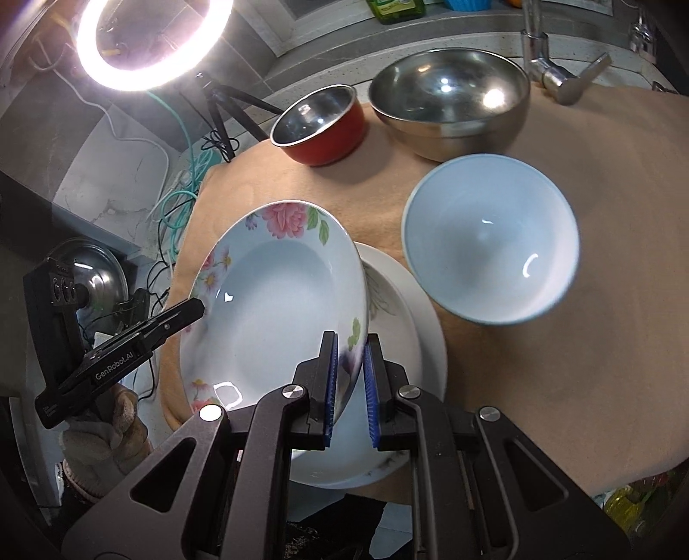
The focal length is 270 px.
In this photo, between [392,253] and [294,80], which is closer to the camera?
[392,253]

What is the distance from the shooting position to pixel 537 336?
147mm

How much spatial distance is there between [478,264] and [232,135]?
59.4 cm

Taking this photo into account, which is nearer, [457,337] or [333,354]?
[333,354]

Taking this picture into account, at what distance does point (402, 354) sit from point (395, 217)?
0.409 ft

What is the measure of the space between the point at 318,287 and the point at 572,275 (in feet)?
0.494

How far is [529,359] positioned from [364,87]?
45.5cm

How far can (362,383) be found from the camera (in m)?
0.138

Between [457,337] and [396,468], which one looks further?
[457,337]

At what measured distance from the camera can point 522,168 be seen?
0.132 meters

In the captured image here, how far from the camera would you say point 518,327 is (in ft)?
0.513

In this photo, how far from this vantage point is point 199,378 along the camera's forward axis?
18.1 centimetres

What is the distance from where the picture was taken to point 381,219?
0.753 ft

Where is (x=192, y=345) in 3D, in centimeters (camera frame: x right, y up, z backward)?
(-13.0, -6.1, -19.4)

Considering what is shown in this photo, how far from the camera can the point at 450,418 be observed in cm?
6.9

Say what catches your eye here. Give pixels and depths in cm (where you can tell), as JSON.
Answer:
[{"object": "red bowl", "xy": [320, 125]}, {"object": "pale blue bowl", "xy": [490, 241], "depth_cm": 16.6}, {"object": "larger steel bowl", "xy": [449, 100], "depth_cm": 20.7}]

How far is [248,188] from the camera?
0.349 metres

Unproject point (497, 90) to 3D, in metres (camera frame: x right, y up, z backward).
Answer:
(0.138, 0.167, -0.169)
